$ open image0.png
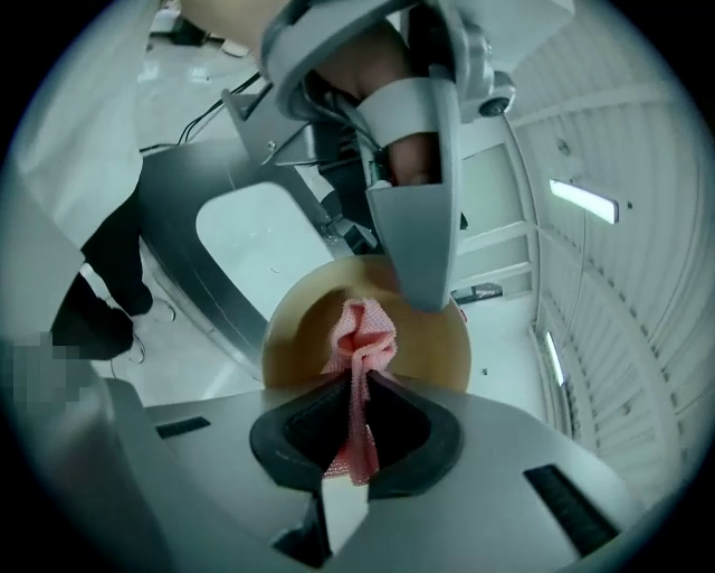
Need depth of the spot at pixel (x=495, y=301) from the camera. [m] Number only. 3.60
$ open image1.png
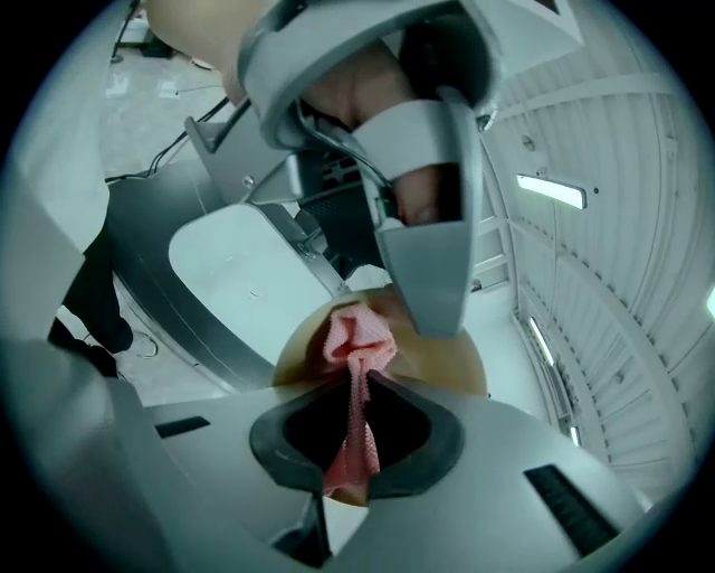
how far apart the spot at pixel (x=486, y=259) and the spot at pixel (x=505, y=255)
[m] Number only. 0.46
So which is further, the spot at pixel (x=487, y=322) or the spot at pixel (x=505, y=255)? spot at pixel (x=487, y=322)
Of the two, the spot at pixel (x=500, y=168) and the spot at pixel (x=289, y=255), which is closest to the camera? spot at pixel (x=289, y=255)
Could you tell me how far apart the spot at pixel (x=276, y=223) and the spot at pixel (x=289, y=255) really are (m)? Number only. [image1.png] 0.11
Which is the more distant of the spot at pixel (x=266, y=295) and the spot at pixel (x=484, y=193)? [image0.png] spot at pixel (x=484, y=193)
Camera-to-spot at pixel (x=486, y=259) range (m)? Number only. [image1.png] 3.41
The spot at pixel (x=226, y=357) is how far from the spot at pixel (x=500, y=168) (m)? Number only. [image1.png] 3.91
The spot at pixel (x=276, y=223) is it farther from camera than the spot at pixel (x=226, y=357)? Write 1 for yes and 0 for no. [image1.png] 1
